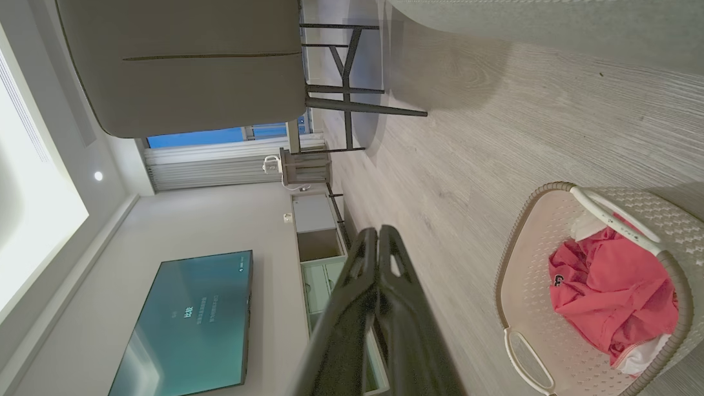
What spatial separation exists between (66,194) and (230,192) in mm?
1402

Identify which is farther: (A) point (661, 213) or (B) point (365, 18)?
(B) point (365, 18)

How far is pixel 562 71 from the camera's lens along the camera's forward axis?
50.8cm

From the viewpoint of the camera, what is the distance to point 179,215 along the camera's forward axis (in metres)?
3.434

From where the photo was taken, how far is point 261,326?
220.0 centimetres

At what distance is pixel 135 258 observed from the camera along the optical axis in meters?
2.931

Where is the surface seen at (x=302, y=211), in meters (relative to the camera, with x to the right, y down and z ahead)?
(-0.411, 0.110, 2.721)

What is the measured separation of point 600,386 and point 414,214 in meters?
0.896

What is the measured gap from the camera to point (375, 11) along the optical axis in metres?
1.416

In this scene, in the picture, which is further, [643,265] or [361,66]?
[361,66]

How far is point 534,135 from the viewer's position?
23.32 inches

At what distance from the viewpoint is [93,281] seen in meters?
2.739

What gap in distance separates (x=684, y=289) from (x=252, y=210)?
133.61 inches

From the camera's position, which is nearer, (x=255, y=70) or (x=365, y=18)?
(x=255, y=70)

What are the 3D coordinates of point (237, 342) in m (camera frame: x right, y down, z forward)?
(-0.699, 0.882, 2.037)

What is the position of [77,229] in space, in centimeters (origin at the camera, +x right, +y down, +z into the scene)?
(-249.1, 27.9, 302.7)

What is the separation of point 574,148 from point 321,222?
215.4 cm

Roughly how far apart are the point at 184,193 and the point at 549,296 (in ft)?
13.053

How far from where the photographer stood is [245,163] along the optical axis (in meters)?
3.727

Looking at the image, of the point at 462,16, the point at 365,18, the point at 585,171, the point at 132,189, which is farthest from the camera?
the point at 132,189

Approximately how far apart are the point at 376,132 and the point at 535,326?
1290 millimetres

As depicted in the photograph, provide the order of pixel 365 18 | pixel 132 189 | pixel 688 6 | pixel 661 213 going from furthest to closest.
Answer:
pixel 132 189 → pixel 365 18 → pixel 661 213 → pixel 688 6

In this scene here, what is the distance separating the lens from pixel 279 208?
11.077 ft
